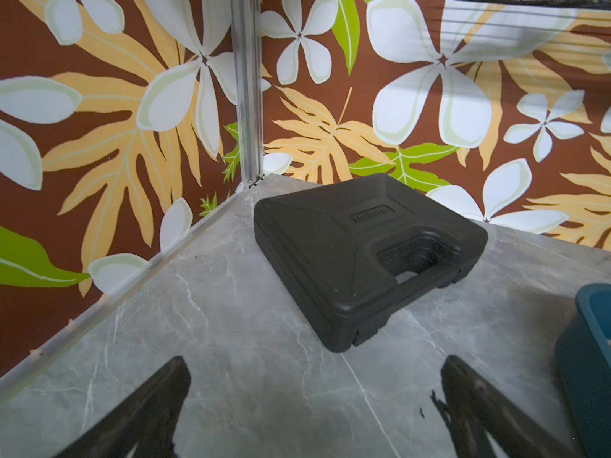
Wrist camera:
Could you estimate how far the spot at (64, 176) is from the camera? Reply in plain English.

I'd say 25.3 cm.

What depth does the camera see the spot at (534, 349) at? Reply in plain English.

25.1 cm, roughly.

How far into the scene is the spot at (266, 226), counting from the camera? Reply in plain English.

It's about 29.6 cm away.

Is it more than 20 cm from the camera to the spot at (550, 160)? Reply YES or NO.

YES

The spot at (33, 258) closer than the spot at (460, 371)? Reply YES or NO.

NO

